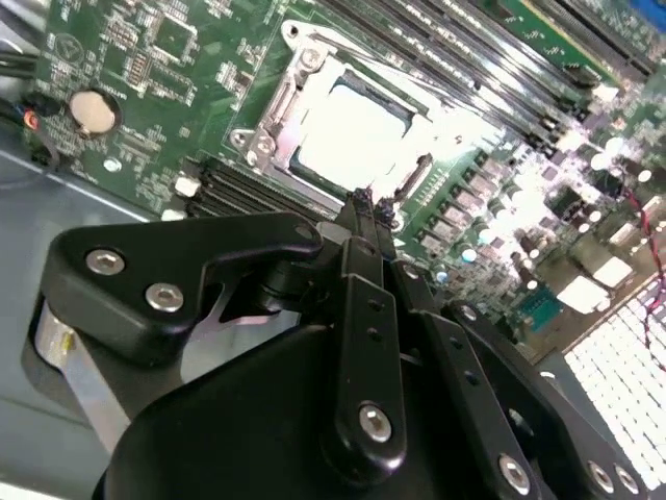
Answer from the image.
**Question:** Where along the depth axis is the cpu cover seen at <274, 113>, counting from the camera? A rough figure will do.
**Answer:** Roughly 19 centimeters.

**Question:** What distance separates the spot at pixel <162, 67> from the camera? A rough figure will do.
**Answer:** Depth: 19 centimeters.

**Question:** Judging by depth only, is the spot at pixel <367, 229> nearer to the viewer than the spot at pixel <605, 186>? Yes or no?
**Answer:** yes

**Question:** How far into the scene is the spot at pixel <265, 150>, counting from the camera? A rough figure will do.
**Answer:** Somewhere near 20 centimeters.

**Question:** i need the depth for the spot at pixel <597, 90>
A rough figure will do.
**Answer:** Maybe 18 centimeters.

